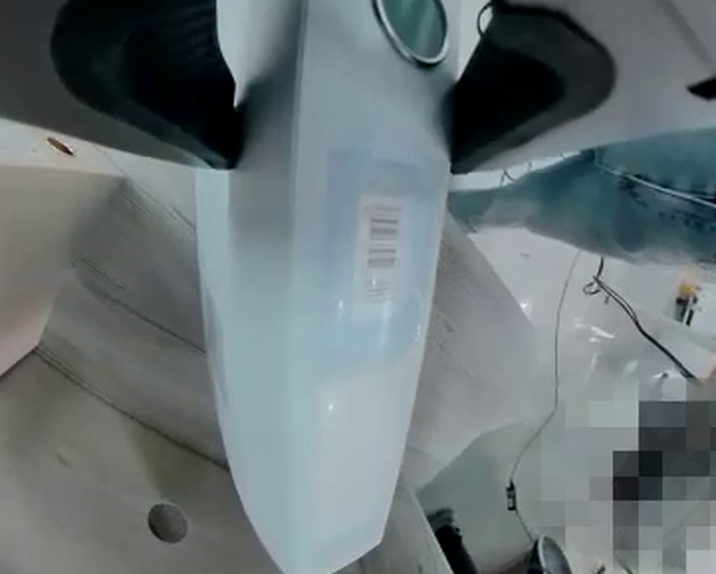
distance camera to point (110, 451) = 24.6 cm.
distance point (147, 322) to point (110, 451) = 15.9 cm.
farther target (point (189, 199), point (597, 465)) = Point (597, 465).
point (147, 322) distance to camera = 28.7 cm.
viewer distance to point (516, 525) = 179.8 cm.
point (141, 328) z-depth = 28.6 cm.
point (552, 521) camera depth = 196.0 cm.
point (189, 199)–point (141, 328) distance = 15.4 cm.
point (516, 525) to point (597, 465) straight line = 98.0 cm.
